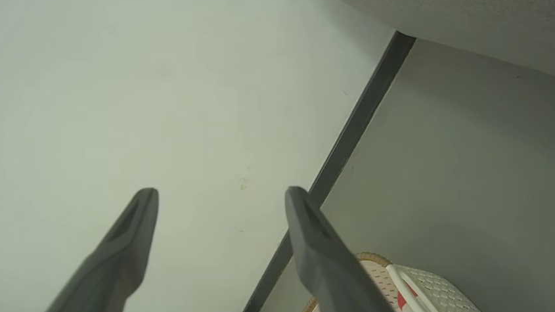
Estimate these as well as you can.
Depth to the spot at pixel (536, 100), please. Measure in centimetres. Number only. -> 44.7
Depth to the spot at pixel (387, 188), please. Measure in centimetres. Number only. -> 61.8
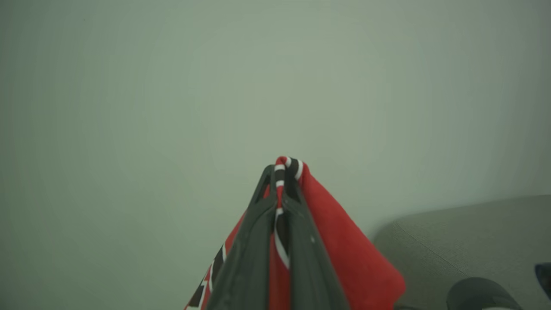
Depth to the spot at pixel (475, 188), please. Measure in centimetres. Number only. -> 76.5
Depth to the spot at pixel (270, 44), please. Measure in centimetres. Number only. -> 45.4
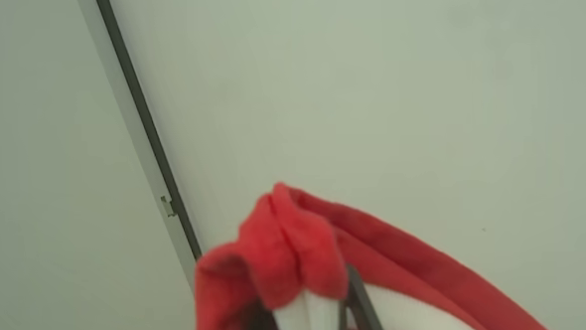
Depth to the spot at pixel (493, 212), please. Measure in centimetres. Number only. -> 50.1
Depth to the spot at pixel (388, 190), please. Measure in centimetres. Number only. -> 59.3
